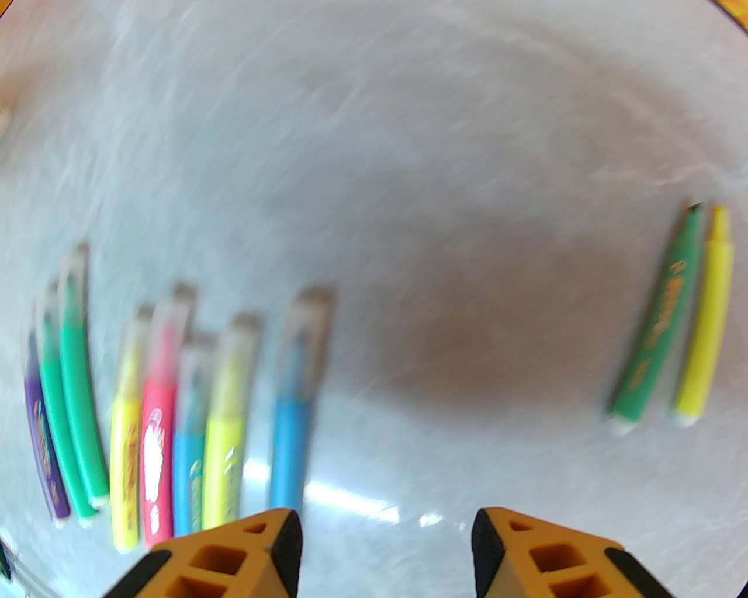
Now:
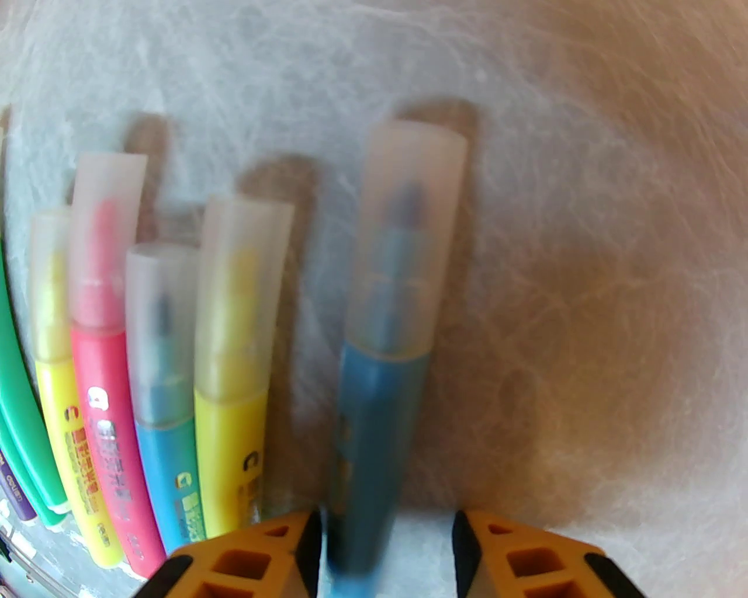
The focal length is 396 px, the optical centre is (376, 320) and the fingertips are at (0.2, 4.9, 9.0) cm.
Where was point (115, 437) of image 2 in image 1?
[160, 443]
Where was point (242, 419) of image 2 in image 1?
[230, 431]
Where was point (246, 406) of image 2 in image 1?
[233, 424]
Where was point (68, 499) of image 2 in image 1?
[110, 491]
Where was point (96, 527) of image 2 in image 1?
[126, 513]
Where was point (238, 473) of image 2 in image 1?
[225, 462]
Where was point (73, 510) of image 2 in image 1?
[112, 500]
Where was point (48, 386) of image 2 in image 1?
[120, 413]
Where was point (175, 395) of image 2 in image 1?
[197, 419]
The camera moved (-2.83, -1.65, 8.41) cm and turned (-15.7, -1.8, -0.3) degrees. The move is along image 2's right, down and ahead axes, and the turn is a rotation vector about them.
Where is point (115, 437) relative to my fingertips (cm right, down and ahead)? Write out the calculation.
Same point in image 1: (160, 443)
Lens distortion: too large to triangulate
Depth ~ 7.3 cm
Right of the camera ~ -6.1 cm
Down from the camera ~ 2.7 cm
From the fingertips = (right, down, depth) - fingertips = (-6.1, 2.7, 7.3) - (0.2, 4.9, 9.0) = (-6.3, -2.2, -1.7) cm
Between the fingers? no
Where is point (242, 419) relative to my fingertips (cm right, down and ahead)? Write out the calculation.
Same point in image 1: (230, 431)
Lens distortion: too large to triangulate
Depth ~ 7.1 cm
Right of the camera ~ -2.6 cm
Down from the camera ~ 1.9 cm
From the fingertips = (right, down, depth) - fingertips = (-2.6, 1.9, 7.1) - (0.2, 4.9, 9.0) = (-2.8, -3.0, -1.9) cm
Between the fingers? no
